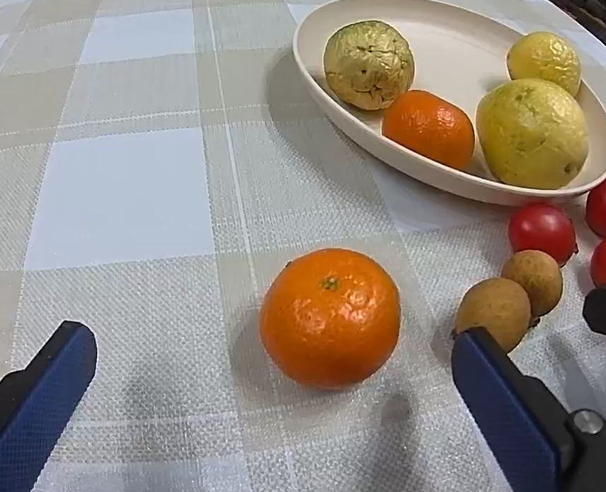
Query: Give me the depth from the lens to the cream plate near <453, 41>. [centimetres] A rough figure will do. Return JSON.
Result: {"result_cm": 32}
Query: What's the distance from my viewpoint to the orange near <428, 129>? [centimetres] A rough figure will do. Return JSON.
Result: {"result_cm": 19}
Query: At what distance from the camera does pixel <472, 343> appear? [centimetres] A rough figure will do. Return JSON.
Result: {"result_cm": 11}
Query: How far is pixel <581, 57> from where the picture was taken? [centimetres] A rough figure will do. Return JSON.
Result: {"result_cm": 38}
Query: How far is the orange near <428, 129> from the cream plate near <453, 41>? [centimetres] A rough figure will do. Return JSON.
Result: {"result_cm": 19}
